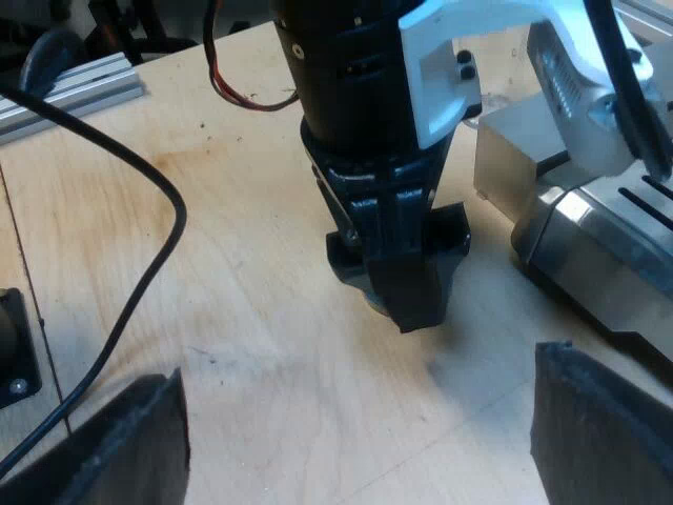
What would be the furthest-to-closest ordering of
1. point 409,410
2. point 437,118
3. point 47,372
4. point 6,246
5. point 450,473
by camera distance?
point 6,246 > point 47,372 > point 409,410 > point 450,473 > point 437,118

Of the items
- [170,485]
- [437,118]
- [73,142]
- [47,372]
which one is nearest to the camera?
[170,485]

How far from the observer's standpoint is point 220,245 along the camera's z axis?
38.8cm

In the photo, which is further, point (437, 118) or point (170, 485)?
point (437, 118)

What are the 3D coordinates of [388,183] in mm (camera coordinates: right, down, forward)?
(16, -29, 233)

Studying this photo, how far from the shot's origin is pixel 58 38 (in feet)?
1.526

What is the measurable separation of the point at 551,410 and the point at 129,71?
0.461m

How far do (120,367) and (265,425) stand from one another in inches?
3.42

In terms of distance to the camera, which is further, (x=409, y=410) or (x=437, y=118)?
(x=409, y=410)

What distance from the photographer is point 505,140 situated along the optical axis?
1.163ft

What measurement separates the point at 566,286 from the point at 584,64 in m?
0.134

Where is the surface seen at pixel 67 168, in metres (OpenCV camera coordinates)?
(-0.194, -0.066, 0.452)

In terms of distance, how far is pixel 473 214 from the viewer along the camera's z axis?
0.389m

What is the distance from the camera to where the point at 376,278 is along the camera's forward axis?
0.779ft

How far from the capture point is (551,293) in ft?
1.129

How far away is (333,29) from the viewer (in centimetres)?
20.9

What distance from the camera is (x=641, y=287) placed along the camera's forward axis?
0.924 ft

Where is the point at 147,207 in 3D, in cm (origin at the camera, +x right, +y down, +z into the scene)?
(-12.8, -3.6, 41.7)

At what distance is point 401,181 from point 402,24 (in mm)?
53

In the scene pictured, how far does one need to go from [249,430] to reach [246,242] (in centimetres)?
12.6

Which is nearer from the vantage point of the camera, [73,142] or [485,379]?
[485,379]

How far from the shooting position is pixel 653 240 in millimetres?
286

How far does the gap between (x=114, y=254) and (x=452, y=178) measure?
8.49 inches
